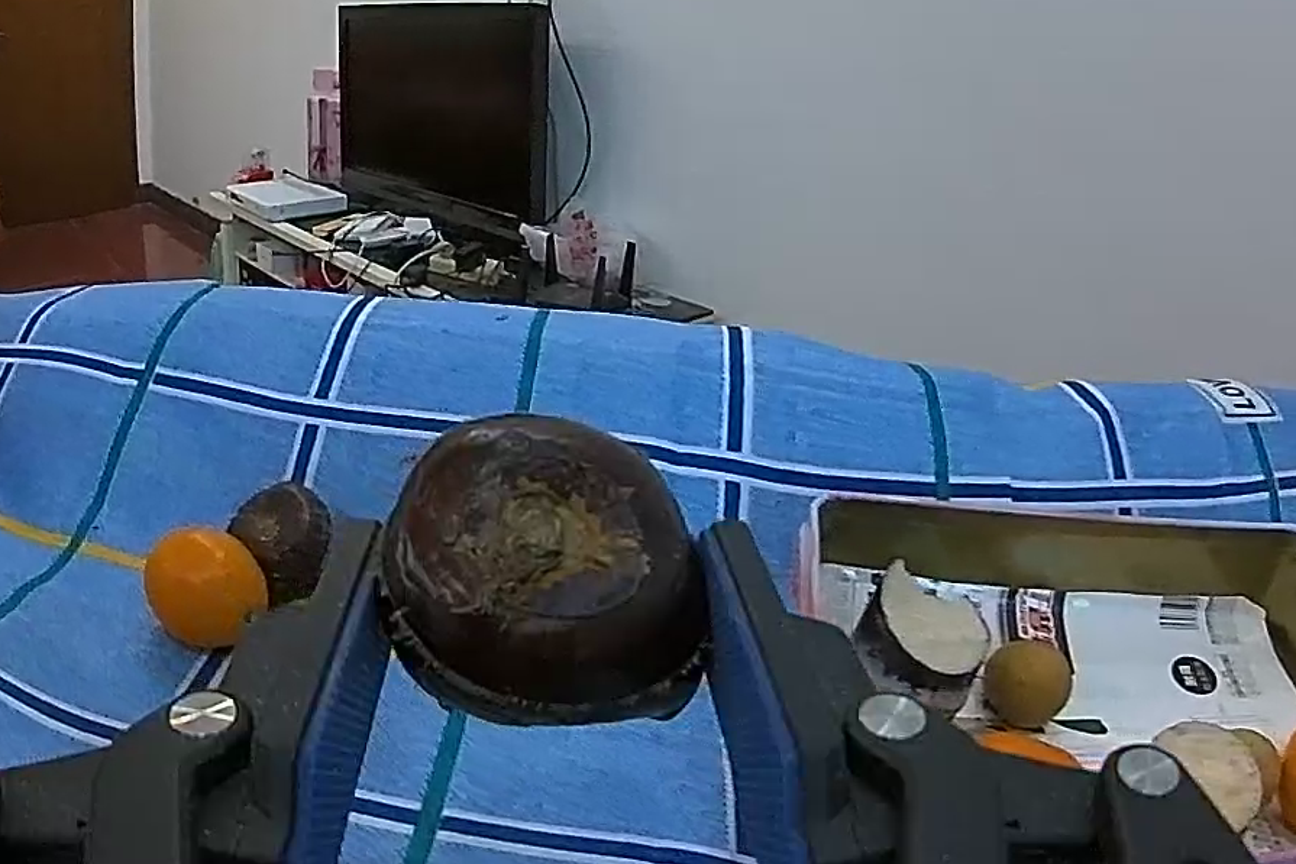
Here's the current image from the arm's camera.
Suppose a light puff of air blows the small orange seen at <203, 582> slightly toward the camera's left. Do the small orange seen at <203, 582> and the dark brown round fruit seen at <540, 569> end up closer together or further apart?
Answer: further apart
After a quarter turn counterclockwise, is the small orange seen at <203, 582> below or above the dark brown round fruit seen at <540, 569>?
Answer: below
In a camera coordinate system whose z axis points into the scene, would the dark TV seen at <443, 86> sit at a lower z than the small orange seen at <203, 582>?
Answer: no
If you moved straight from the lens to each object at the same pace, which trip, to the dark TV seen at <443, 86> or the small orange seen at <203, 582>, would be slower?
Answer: the dark TV
